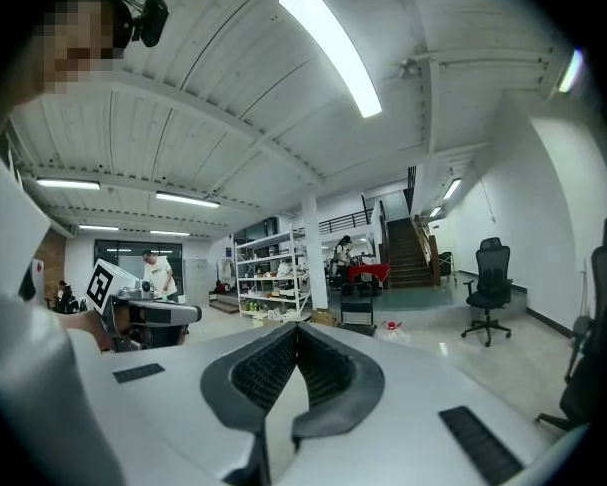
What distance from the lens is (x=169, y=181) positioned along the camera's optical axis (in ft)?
6.896

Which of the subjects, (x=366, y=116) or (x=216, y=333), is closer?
(x=366, y=116)

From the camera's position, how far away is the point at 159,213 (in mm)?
3129

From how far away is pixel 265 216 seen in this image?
410.7cm

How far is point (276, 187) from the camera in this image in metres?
3.143

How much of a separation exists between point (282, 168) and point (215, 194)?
5.346 feet

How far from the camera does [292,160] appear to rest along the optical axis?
218.4 cm

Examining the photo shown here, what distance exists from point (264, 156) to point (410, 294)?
3.971 m

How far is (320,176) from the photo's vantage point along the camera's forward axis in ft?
9.485

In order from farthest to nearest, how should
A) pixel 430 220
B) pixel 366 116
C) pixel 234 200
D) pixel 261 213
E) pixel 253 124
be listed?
1. pixel 430 220
2. pixel 261 213
3. pixel 234 200
4. pixel 253 124
5. pixel 366 116

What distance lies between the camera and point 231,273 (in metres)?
6.388

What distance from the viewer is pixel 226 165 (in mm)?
2169

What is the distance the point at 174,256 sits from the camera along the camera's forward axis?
4847 millimetres

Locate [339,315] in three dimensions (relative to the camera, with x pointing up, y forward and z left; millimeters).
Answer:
(-1373, 2655, -692)

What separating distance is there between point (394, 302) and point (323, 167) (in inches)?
114.56

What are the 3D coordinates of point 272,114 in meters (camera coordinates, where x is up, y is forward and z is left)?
(1.499, 1.445, 0.347)

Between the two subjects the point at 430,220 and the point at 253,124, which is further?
the point at 430,220

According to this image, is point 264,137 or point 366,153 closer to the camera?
point 264,137

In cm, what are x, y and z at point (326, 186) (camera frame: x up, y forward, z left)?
(113.9, 293.7, -46.4)

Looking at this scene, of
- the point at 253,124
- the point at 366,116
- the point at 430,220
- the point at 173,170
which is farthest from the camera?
the point at 430,220

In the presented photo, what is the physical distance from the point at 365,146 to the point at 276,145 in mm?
1375

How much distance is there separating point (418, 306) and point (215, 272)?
272.73 inches

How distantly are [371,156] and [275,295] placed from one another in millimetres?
3158
